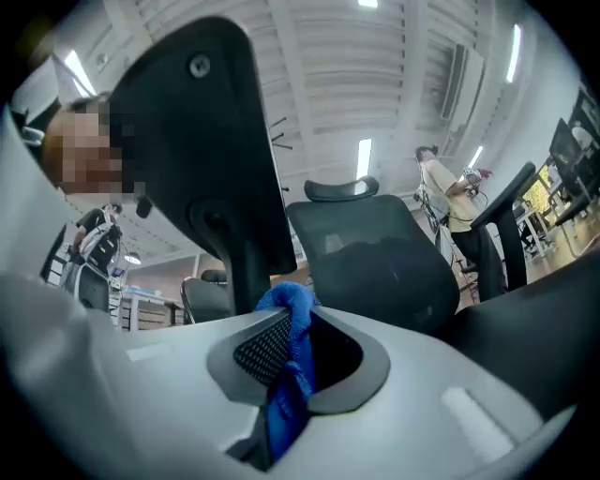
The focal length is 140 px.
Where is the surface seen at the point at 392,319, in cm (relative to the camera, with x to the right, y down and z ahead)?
(21.4, 19.3, 27.9)

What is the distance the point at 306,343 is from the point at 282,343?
18 mm

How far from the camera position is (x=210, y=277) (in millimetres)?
1367

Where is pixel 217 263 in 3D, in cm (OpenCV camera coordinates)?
(-187.4, 55.3, 281.4)

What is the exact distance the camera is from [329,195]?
0.55m

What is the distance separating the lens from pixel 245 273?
0.13 meters

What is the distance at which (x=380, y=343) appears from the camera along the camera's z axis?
0.169 ft

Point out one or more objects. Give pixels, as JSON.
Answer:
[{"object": "blue cloth", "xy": [286, 405]}]

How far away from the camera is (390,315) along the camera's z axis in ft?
0.92

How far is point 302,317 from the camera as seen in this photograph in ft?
0.31

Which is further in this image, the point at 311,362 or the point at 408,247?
the point at 408,247

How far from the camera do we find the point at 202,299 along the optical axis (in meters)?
0.53

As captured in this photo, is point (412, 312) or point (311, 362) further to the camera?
point (412, 312)

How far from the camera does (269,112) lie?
1.53 m

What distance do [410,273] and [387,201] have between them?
0.31 meters

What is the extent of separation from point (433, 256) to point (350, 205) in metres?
0.33

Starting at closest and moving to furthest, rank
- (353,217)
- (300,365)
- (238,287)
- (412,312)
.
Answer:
(300,365) < (238,287) < (412,312) < (353,217)

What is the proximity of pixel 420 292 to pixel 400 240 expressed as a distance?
0.530 ft
